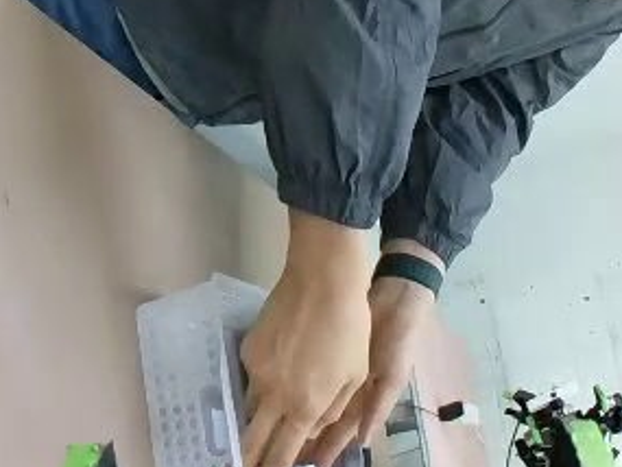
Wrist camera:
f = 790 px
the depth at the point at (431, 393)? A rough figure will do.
2.2 m
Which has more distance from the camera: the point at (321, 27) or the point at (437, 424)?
the point at (437, 424)
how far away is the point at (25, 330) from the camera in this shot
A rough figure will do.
0.5 m
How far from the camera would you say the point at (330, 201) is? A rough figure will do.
0.5 m
